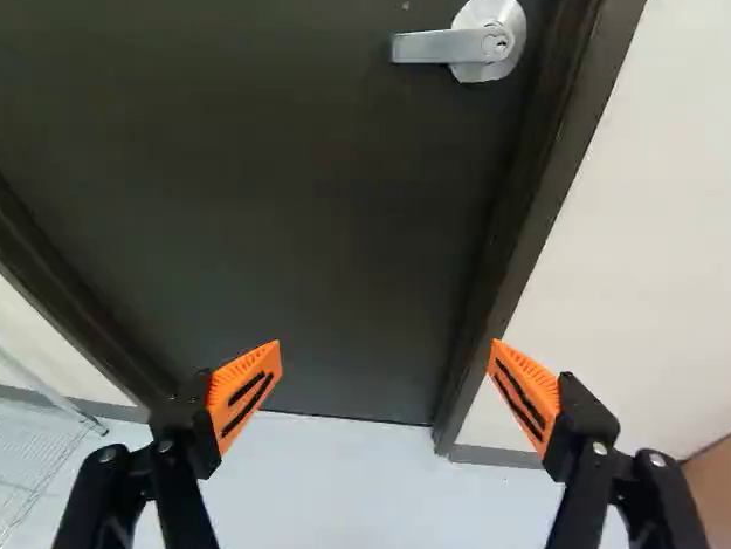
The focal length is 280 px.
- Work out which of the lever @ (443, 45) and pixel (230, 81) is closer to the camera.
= lever @ (443, 45)
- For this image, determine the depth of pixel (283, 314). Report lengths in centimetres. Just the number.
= 65.5
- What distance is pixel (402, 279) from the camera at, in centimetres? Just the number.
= 55.2
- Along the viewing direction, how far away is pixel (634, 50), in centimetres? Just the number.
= 26.0
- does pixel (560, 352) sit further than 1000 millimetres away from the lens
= No.
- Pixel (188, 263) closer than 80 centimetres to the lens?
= Yes.
